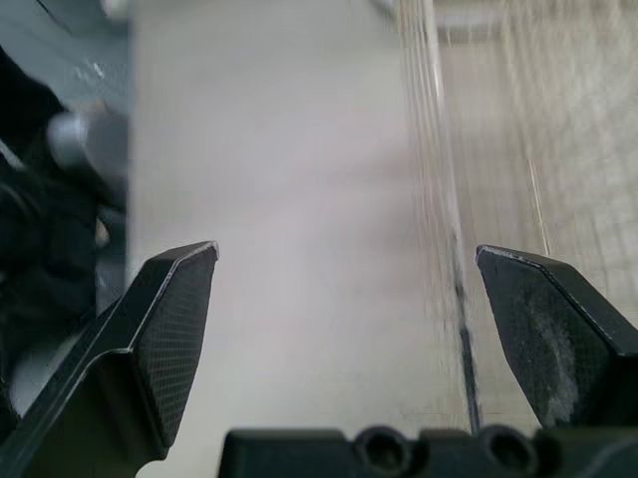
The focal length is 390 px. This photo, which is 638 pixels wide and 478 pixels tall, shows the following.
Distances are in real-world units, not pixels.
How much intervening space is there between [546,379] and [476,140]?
0.618ft

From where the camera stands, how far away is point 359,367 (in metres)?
0.207

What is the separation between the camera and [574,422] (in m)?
0.065

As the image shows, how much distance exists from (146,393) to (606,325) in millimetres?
75

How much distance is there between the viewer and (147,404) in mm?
64

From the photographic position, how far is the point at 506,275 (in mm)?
89

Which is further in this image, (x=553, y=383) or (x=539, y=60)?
(x=539, y=60)

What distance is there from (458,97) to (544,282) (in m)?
0.198

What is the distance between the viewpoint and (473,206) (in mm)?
222

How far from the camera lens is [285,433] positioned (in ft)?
0.158

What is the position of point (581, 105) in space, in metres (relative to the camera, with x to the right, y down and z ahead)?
(0.158, -0.080, 0.232)

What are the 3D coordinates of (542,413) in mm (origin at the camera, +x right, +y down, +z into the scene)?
(43, 33, 73)

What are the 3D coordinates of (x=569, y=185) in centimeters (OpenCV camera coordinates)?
(14.2, -2.9, 21.9)

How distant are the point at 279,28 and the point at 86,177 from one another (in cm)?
23.0

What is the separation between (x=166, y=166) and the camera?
0.826 feet

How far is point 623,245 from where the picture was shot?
20.6cm

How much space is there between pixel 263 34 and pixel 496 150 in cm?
17.4

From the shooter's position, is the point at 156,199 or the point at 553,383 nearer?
the point at 553,383

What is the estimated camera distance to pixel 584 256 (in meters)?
0.206
